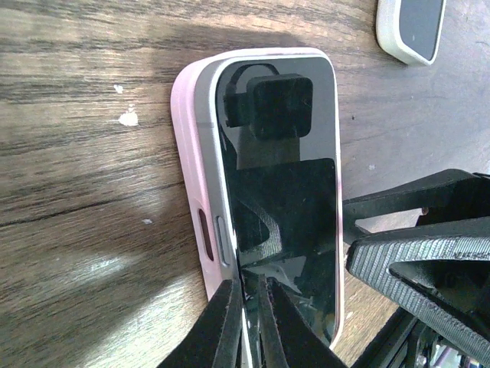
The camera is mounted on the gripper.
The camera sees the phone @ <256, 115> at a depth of nine centimetres.
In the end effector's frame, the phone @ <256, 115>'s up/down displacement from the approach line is five centimetres up.
